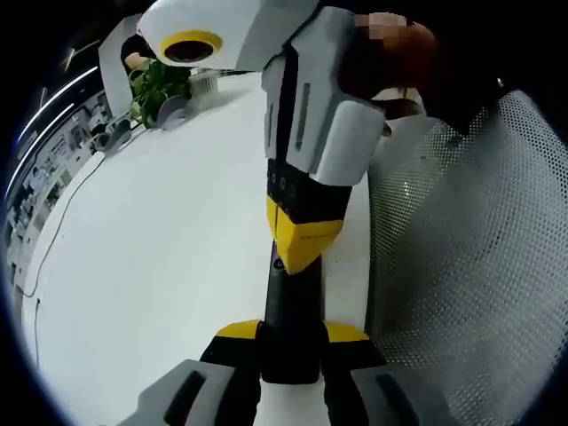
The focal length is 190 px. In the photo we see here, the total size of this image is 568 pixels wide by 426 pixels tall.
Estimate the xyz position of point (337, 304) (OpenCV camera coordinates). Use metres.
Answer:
(0.034, 0.059, 0.132)

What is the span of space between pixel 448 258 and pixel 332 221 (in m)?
0.096

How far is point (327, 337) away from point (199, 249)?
0.139m

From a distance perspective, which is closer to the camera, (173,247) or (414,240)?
(414,240)

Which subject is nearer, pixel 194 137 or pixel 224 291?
pixel 224 291

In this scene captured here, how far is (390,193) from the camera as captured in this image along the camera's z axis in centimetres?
18.3

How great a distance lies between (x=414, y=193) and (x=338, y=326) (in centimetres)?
13.7

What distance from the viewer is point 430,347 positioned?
0.079 meters

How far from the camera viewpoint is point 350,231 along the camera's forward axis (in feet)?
0.561

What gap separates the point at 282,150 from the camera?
9.1cm

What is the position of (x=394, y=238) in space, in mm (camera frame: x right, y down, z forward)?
(94, 10, 156)

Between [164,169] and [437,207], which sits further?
[164,169]

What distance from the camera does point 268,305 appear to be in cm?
11.3

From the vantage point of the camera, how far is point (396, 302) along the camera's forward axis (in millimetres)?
123

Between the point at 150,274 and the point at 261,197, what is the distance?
148 mm

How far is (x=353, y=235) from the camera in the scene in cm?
16.8

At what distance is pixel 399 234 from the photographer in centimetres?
15.2

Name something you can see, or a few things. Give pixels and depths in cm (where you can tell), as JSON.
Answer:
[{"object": "long black remote", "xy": [290, 306], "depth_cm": 10.9}, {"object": "leafy green plant", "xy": [158, 86]}, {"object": "white table", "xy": [152, 266], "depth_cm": 15.1}]
